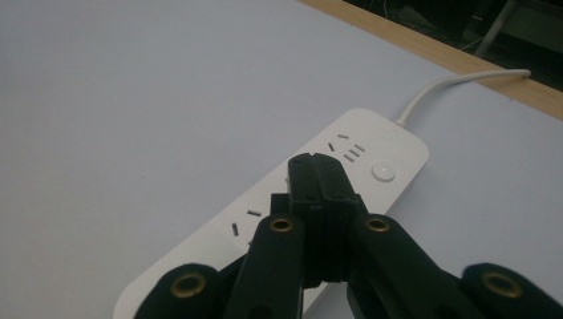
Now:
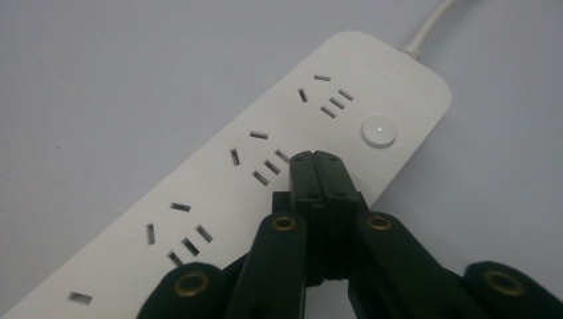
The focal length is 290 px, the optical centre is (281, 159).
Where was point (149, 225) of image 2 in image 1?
[233, 224]
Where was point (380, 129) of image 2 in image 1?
[384, 170]
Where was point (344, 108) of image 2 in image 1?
[359, 156]
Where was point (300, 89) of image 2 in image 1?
[329, 143]
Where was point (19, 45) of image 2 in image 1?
[114, 105]
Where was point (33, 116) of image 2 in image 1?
[126, 154]
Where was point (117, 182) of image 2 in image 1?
[191, 204]
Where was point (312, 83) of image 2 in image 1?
[337, 139]
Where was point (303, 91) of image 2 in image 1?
[331, 144]
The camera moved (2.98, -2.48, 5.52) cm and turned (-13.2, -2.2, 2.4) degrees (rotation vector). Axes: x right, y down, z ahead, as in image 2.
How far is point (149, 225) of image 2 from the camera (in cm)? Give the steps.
Match in image 1: (233, 224)
Lens distortion: small
With the camera's turn undone = (233, 224) rotated by (13.2, 2.2, -2.4) degrees = (247, 158)
Parallax in x = 247 - 149 = 98 px
Pixels from centre = 247 - 281 = -34 px
Depth = (focal length × move right - pixels from centre × move ahead) / parallax = (290 × 2.98 - (-34) × 5.52) / 98 = (864.2 - (-187.68)) / 98 = 1051.88 / 98 = 10.7 cm
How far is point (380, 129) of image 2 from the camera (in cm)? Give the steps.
Match in image 1: (384, 170)
Lens distortion: small
With the camera's turn undone = (384, 170) rotated by (13.2, 2.2, -2.4) degrees = (398, 97)
Parallax in y = 97 - 129 = -32 px
Pixels from centre = 97 - 159 = -62 px
Depth = (focal length × move down - pixels from centre × move ahead) / parallax = (290 × (-2.48) - (-62) × 5.52) / (-32) = (-719.2 - (-342.24)) / (-32) = -376.96 / (-32) = 11.8 cm
